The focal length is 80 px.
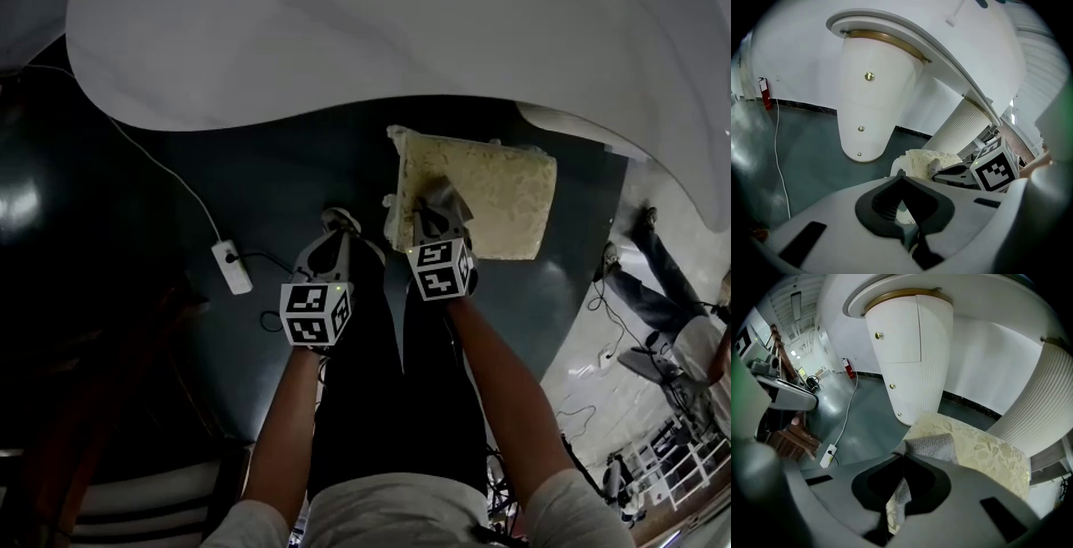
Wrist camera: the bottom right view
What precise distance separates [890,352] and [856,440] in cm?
69.5

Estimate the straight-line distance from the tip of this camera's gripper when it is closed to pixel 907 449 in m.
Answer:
0.016

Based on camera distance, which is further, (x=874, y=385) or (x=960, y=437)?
(x=874, y=385)

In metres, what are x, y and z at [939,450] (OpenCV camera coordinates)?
(0.055, 0.056, 0.108)

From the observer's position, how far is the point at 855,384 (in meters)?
1.304

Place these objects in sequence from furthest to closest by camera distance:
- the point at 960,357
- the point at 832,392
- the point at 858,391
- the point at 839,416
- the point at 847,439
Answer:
the point at 832,392, the point at 858,391, the point at 839,416, the point at 847,439, the point at 960,357

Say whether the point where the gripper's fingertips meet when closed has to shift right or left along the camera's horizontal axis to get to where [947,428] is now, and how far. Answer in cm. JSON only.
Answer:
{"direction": "right", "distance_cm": 9.3}

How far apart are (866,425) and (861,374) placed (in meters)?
1.339

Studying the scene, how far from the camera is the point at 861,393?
1.071 meters

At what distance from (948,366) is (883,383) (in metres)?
0.889

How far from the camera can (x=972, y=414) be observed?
2.047 ft

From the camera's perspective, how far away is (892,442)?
1.919 feet

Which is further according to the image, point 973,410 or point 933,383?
point 973,410

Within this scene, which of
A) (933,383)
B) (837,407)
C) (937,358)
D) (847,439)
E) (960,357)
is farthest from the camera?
(837,407)

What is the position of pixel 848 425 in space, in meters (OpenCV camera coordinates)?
(-0.568, 0.130, 0.738)

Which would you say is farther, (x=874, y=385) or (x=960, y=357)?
(x=874, y=385)

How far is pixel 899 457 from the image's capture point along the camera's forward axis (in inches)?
3.68

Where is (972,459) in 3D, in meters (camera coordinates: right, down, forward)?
(0.116, 0.077, 0.099)

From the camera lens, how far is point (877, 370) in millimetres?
1158

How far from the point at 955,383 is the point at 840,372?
3.225 meters

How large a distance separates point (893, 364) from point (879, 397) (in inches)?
26.96

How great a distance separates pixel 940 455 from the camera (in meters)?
0.107

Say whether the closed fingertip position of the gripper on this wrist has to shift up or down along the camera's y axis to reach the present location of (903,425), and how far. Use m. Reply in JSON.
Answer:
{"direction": "down", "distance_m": 0.047}

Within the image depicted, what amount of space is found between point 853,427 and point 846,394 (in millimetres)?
764

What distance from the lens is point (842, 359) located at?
124.8 centimetres

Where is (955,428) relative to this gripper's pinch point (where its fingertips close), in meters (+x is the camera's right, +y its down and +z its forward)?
(0.111, -0.022, 0.034)

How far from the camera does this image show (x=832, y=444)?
59.0 cm
